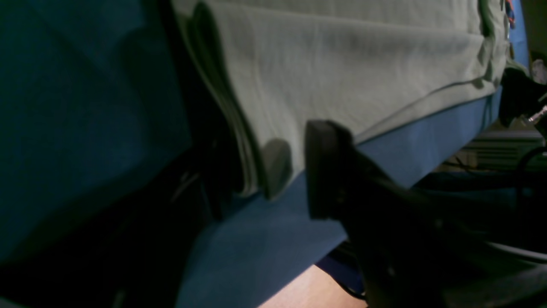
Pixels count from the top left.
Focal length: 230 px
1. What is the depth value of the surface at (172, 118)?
About 9.2 centimetres.
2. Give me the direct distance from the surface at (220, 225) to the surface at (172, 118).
About 5.4 centimetres.
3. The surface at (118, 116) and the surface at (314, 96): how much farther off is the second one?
About 5.5 centimetres.
